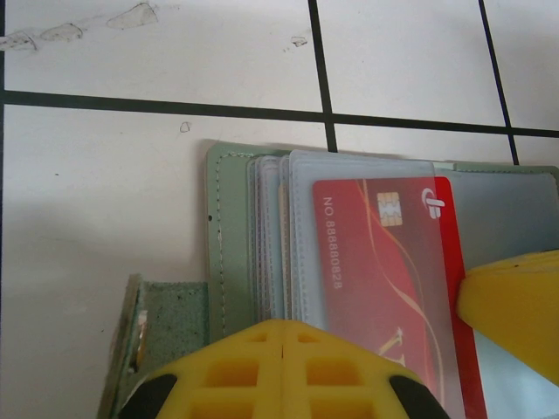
fingers to the red credit card at (383, 229) how far
Roughly is fine. Answer: approx. 2 inches
